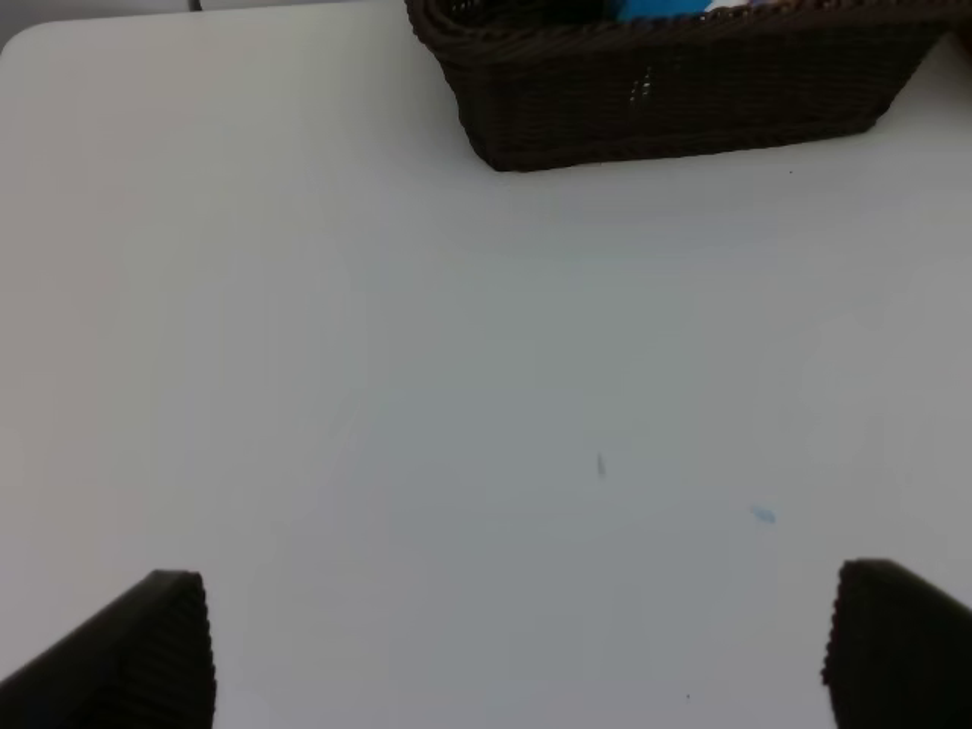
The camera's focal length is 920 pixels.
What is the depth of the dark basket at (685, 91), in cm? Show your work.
True span ≈ 25.1 cm
Edges: (450, 85), (904, 85)
Span in pixels = 904 − 450 = 454 px
Depth = focal length × true span ÷ span in pixels = 920 × 25.1 ÷ 454 = 50.9 cm
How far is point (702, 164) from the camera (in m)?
0.546
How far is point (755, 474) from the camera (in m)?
0.426
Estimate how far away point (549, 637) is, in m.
0.383
